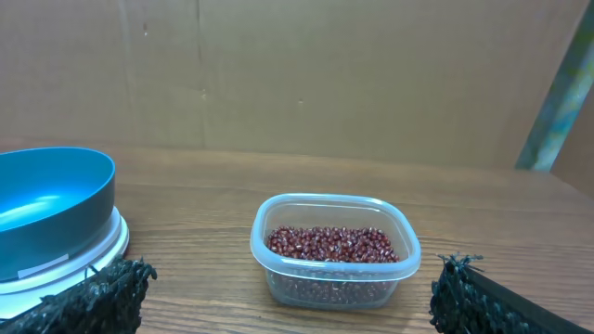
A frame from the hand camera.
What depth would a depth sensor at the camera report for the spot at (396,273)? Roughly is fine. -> 25 cm
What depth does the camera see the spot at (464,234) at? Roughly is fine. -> 42 cm
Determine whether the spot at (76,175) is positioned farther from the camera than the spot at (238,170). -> No
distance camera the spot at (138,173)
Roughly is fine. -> 52 cm
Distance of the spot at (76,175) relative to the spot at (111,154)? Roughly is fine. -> 25 cm
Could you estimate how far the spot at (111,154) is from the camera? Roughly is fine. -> 58 cm
